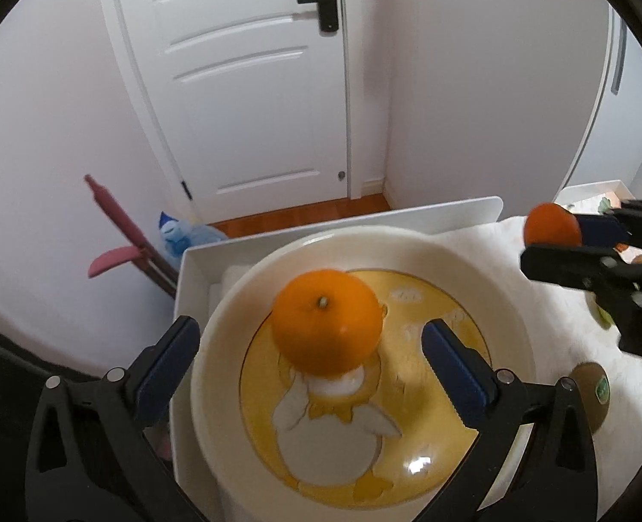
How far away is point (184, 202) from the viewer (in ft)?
3.592

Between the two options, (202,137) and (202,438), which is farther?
(202,137)

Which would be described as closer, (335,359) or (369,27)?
(335,359)

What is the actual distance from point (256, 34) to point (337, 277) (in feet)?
2.987

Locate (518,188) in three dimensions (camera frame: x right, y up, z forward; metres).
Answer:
(0.424, 0.146, 0.433)

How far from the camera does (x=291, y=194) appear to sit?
1236 millimetres

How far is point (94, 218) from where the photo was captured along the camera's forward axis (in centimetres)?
51.0

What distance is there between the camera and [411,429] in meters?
0.126

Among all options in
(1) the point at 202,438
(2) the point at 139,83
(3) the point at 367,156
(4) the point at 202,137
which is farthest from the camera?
(3) the point at 367,156

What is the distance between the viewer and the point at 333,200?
4.355 feet

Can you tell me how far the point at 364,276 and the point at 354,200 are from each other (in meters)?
1.178

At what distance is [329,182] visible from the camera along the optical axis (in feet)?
3.992

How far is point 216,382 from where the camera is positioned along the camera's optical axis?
0.129 meters

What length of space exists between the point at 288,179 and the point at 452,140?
748mm

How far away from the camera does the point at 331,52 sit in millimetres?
712

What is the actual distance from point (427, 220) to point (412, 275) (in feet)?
0.149

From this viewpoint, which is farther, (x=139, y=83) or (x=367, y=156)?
(x=367, y=156)

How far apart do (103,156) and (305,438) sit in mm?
857

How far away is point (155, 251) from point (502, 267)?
1.308ft

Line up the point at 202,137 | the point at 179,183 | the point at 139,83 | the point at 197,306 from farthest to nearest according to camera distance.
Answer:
the point at 179,183 > the point at 202,137 > the point at 139,83 > the point at 197,306

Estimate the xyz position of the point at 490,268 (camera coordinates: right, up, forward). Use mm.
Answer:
(142, -8, 189)

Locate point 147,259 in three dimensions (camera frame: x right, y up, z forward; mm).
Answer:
(-237, -1, 308)

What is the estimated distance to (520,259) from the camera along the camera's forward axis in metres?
0.101
